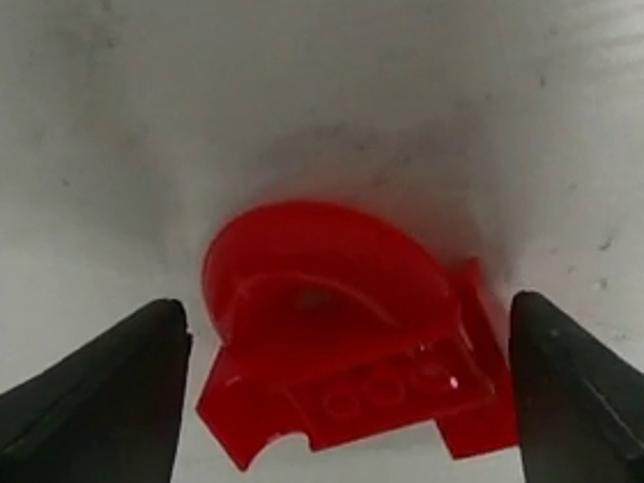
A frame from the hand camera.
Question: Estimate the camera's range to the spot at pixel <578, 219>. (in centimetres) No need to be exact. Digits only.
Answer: 15

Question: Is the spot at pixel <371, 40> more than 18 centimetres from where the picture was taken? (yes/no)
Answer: No

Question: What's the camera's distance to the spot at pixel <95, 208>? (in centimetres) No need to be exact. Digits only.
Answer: 15

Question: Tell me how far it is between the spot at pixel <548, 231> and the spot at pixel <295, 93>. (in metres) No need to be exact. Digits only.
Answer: 0.05

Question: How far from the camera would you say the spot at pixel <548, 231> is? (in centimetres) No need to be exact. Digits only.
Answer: 15

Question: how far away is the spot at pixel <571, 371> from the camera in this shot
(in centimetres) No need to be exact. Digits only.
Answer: 10

